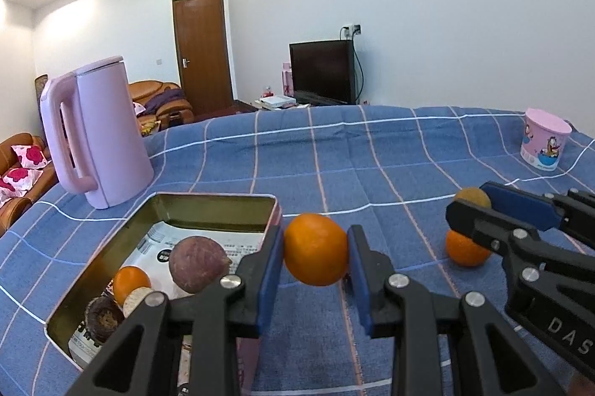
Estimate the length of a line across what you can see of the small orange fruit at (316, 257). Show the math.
True size: about 3.5 cm
Edges: (316, 213), (316, 286)
Size in the image = 286 - 213 = 73 px
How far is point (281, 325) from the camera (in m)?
0.16
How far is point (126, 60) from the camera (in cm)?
290.5
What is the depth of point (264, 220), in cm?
24.0
